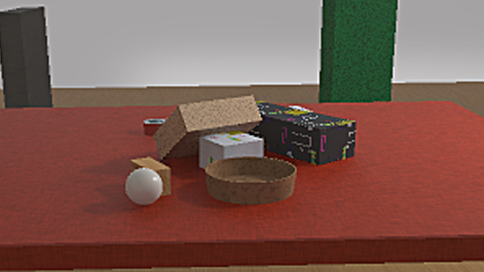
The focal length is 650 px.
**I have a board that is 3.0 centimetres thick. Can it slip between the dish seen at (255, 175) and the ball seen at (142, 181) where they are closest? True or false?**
true

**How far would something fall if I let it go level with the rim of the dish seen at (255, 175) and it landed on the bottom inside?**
2.4 centimetres

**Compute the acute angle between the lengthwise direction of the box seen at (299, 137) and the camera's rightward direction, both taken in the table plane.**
49°

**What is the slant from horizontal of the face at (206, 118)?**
54°

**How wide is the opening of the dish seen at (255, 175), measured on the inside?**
10.8 centimetres

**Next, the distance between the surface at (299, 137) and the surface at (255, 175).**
11.1 centimetres

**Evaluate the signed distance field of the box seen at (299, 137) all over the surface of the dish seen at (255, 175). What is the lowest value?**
8.9 centimetres

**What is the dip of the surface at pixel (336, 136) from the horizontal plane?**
89°

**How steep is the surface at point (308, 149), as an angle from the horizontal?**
90°

